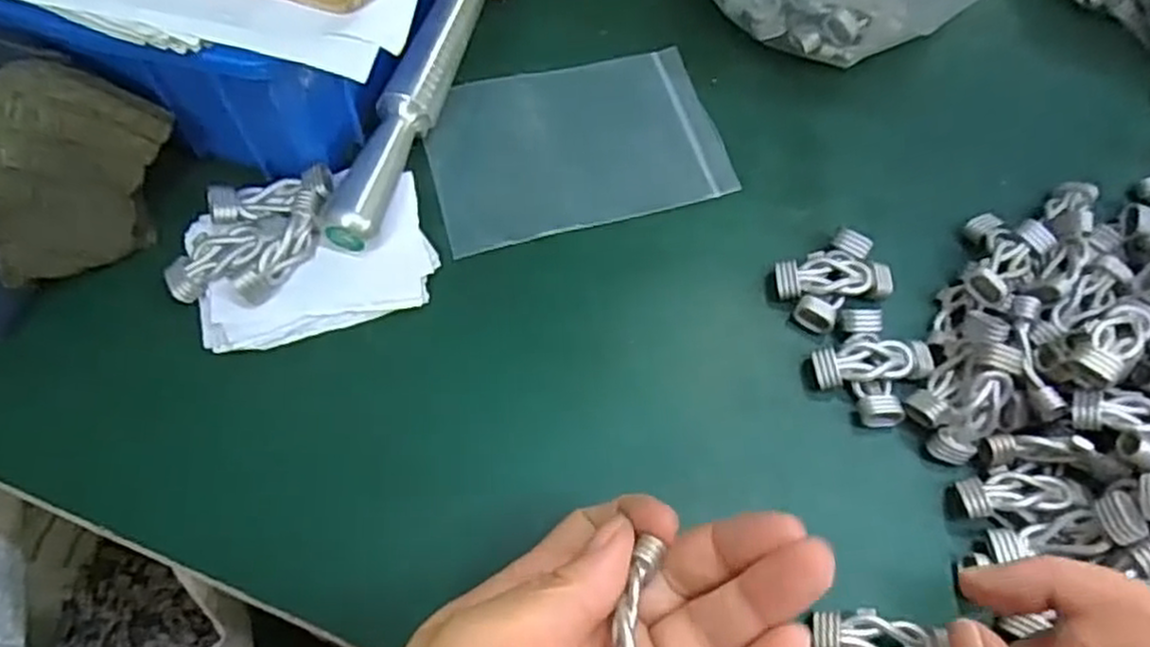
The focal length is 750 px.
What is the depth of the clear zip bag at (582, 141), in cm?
31.6
